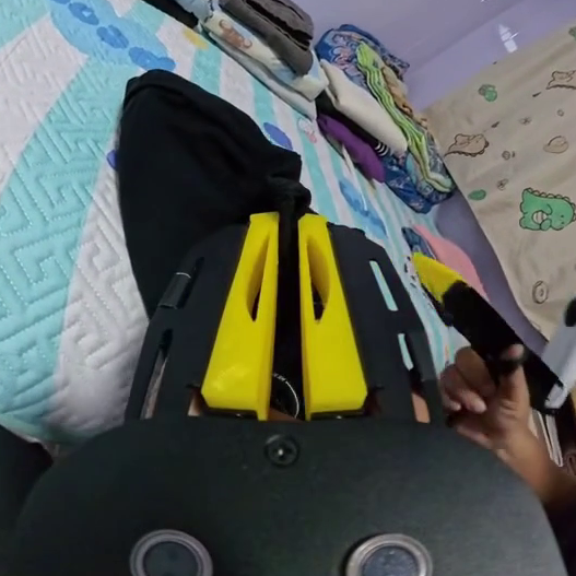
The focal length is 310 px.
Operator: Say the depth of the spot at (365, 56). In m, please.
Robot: 1.433
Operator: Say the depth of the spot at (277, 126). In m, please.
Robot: 0.658
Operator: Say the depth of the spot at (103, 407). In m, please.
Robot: 0.220
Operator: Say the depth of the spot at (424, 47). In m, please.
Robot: 1.678
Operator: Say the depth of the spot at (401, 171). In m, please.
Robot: 1.298
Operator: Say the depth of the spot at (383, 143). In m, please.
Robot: 1.036
